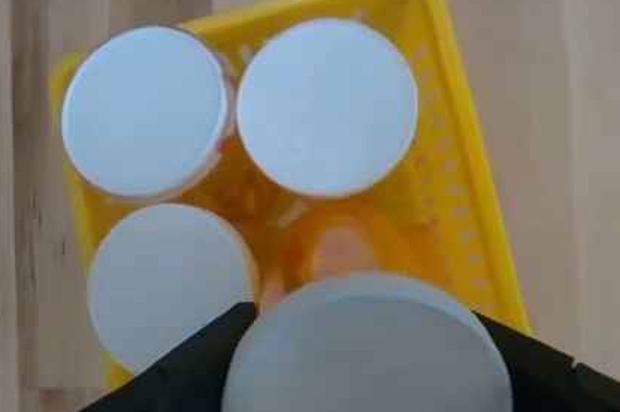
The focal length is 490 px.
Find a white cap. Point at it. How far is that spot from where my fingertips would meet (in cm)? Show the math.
Where the fingertips would meet: pixel (357, 322), depth ≈ 10.9 cm
White cap: pixel (326, 108), depth ≈ 11.9 cm
Ahead = object depth − fingertip depth = 11.9 − 10.9 = 1.0 cm
Right of the fingertips ≈ -0.7 cm
Down from the fingertips ≈ -5.1 cm
Straight-line distance = √(ahead² + right² + down²) = √(1.0² + (-0.7)² + (-5.1)²) = 5.2 cm
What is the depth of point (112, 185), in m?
0.123
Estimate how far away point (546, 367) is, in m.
0.074
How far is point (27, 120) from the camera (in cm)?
20.2
